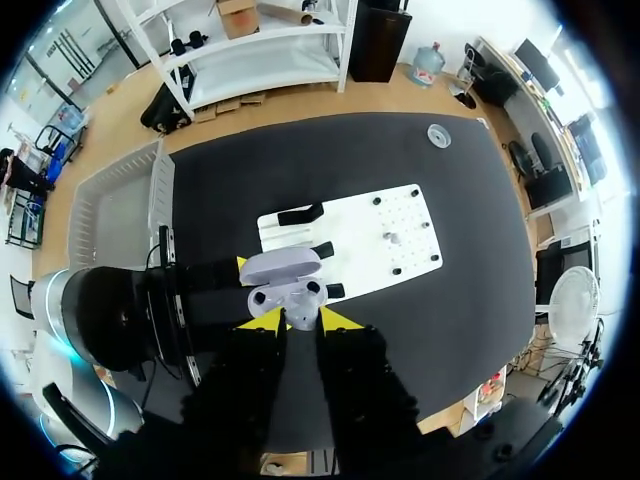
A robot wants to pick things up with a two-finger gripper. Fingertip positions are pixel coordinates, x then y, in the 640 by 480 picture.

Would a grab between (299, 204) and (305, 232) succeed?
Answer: Yes

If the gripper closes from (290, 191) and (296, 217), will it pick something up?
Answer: No

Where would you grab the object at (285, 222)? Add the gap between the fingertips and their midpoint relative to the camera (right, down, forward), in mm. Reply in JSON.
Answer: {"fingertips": [[298, 206], [303, 231]], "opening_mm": 41, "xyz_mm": [-11, -23, 329]}

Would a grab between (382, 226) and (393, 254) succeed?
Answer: Yes

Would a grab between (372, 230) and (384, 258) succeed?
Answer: No

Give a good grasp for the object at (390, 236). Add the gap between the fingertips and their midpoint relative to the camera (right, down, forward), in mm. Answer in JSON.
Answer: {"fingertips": [[388, 229], [389, 250]], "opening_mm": 35, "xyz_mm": [132, 11, 327]}

